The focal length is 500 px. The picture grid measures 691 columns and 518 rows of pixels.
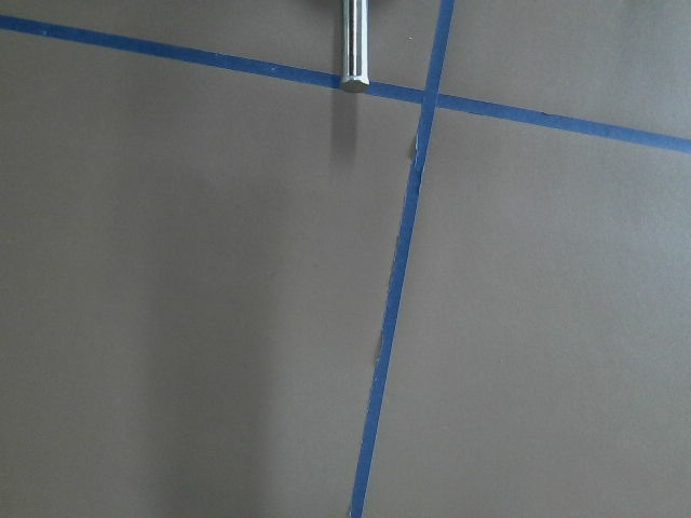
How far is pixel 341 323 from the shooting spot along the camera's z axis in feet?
1.24

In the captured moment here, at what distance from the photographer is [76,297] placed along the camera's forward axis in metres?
0.37

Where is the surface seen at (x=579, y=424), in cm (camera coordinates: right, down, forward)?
(18.0, 13.0, 38.6)

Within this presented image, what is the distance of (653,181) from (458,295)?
174 millimetres

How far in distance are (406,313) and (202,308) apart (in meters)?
0.15

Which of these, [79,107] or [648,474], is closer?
[79,107]

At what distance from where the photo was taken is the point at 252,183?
1.221 ft

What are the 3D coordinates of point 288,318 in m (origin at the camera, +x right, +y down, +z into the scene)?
(-0.044, 0.046, 0.376)

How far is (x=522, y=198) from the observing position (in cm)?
38.0

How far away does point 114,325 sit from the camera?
372 mm

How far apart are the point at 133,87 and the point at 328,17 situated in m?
0.15

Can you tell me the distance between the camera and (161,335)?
1.224 feet

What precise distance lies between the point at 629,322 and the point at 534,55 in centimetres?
21.7

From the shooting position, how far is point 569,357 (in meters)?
0.39

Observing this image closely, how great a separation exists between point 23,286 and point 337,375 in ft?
0.79

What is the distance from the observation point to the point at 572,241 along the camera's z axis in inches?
15.04

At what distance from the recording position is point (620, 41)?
379mm

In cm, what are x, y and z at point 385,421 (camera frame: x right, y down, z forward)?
(3.0, 12.5, 38.1)

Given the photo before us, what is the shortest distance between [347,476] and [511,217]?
0.767 ft
